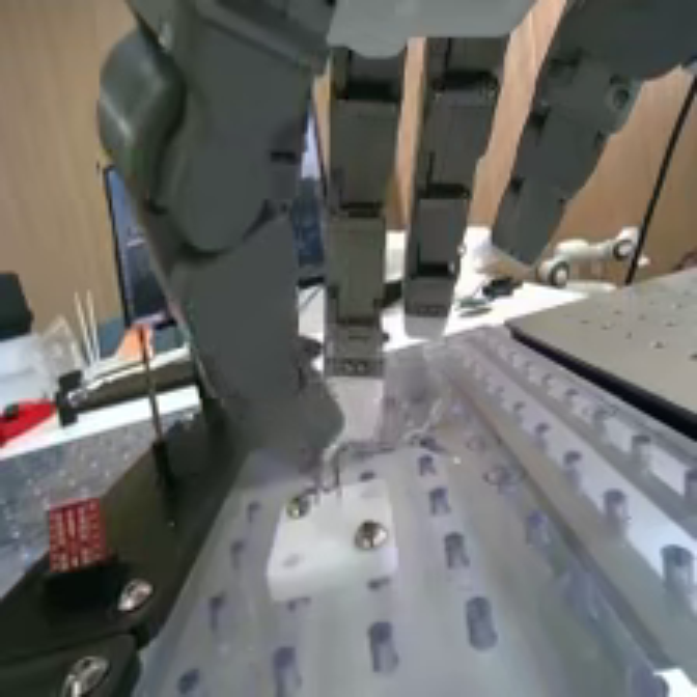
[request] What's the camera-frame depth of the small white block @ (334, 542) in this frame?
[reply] Roughly 5.1 inches from the viewpoint.
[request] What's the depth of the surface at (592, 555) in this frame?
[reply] Roughly 4.4 inches from the viewpoint.
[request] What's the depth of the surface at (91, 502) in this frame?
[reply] Roughly 5.7 inches from the viewpoint.
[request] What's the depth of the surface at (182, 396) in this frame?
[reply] Roughly 29.2 inches from the viewpoint.
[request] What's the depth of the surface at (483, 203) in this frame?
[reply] Roughly 95.4 inches from the viewpoint.
